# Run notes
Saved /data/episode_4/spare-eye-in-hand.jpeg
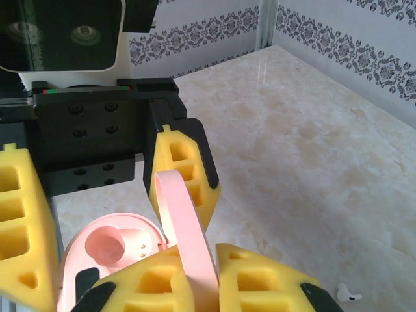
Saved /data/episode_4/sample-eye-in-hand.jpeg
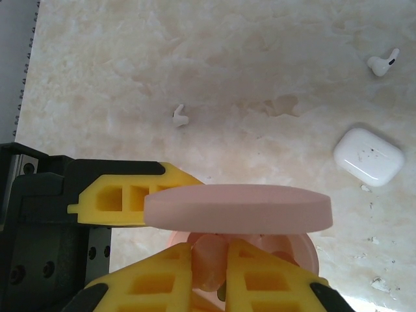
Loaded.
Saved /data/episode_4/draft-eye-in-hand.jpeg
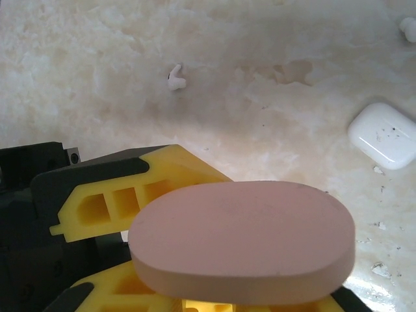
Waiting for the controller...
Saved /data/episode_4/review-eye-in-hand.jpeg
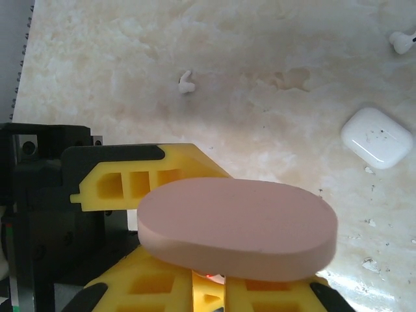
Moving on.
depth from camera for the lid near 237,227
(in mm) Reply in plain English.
I'd estimate 65mm.

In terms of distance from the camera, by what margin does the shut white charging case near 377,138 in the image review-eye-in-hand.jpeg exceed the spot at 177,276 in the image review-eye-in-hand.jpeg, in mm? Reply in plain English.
That's about 175mm.

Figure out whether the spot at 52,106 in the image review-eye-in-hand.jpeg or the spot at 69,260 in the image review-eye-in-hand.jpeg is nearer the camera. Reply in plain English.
Looks like the spot at 69,260 in the image review-eye-in-hand.jpeg.

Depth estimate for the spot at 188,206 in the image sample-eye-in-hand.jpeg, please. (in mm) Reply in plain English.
69mm or so.

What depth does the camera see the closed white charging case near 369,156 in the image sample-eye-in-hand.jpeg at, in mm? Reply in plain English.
Estimated at 251mm.

